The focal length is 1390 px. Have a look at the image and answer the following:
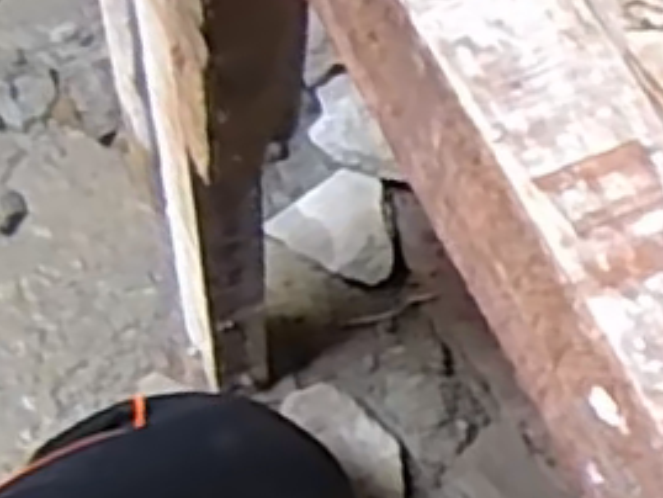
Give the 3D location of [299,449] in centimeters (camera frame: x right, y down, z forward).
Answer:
(-1.7, 10.8, 75.2)

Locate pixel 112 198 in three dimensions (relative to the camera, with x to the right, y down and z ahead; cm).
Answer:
(-16.1, -3.7, 102.0)

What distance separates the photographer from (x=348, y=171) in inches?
38.04

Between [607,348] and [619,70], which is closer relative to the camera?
[607,348]

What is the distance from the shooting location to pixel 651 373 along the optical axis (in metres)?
0.26

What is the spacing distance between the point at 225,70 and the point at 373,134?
410mm

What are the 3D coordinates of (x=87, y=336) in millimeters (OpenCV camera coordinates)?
(-170, 61, 966)

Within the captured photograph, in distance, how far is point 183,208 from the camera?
74.7cm

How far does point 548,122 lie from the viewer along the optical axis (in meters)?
0.28

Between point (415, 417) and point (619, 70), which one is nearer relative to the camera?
point (619, 70)

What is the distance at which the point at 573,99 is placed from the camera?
0.28 metres

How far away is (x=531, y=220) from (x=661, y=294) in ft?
0.09

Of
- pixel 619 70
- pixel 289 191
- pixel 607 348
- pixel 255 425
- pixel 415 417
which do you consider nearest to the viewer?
pixel 607 348

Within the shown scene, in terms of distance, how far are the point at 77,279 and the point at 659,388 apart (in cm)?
77.1

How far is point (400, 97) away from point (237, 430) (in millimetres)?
466

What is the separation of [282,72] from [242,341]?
31.0 centimetres

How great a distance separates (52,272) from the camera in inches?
38.93

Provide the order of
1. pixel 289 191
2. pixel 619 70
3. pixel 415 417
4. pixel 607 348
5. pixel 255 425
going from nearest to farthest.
pixel 607 348, pixel 619 70, pixel 255 425, pixel 415 417, pixel 289 191

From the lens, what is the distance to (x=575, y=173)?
0.27m

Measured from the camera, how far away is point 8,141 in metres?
1.04

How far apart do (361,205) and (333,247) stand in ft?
0.11

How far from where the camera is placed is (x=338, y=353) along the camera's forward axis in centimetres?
95.1
